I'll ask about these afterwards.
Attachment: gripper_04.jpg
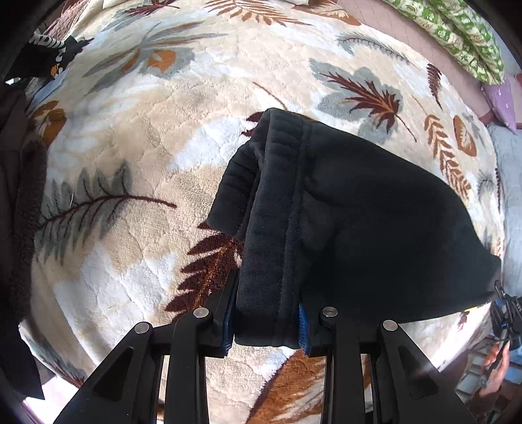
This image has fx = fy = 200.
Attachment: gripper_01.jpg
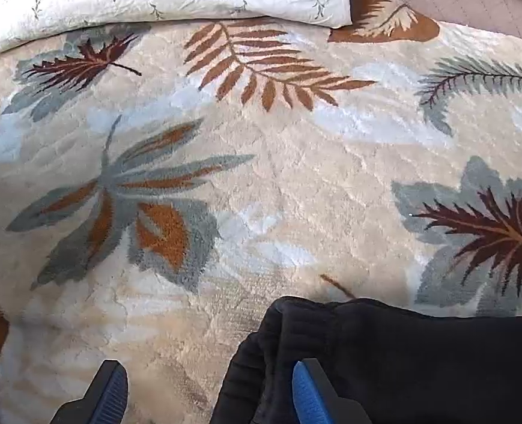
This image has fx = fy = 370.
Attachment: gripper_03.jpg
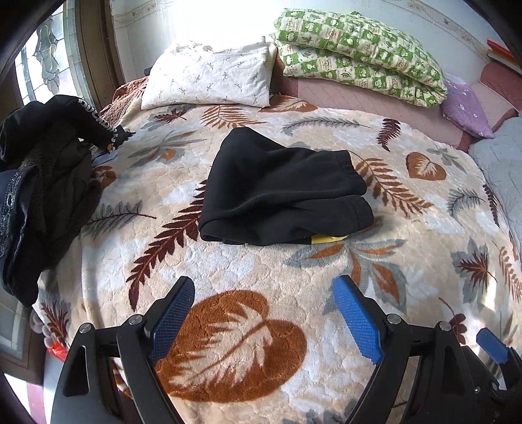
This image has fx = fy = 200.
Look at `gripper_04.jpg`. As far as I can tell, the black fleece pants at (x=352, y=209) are 13.0 cm from the camera.
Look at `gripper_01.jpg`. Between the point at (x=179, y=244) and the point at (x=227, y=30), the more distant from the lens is the point at (x=227, y=30).
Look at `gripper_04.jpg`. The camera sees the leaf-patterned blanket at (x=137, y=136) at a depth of 12.1 cm.
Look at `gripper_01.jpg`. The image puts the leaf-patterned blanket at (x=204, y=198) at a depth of 23.9 cm.
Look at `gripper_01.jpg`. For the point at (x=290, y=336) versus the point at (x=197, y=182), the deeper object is the point at (x=197, y=182).
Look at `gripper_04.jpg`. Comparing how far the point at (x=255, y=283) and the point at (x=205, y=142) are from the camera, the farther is the point at (x=205, y=142).
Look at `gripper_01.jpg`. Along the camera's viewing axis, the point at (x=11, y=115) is 29.8 cm out.
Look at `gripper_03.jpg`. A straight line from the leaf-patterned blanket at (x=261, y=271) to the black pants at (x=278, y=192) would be 8.5 cm long.
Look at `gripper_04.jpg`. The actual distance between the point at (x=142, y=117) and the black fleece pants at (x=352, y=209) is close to 17.5 cm.
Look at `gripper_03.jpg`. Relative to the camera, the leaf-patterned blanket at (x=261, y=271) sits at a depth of 21.0 cm.
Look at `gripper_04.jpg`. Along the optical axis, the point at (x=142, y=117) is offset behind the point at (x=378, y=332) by 5.7 cm.
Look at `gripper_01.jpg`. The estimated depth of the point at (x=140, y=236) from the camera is 22.1 cm.
